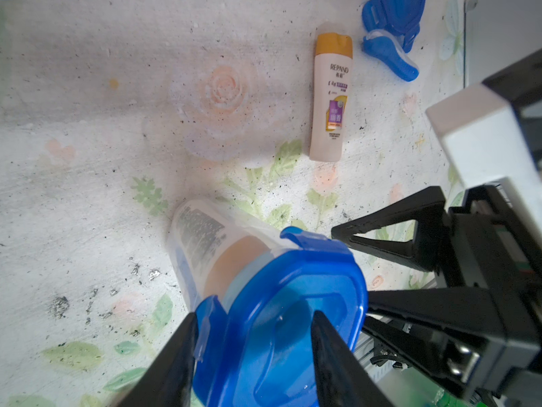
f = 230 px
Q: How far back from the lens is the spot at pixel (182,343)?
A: about 7.5 centimeters
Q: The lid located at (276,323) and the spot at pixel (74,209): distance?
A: about 17.2 centimeters
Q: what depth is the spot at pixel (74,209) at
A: about 16.3 centimeters
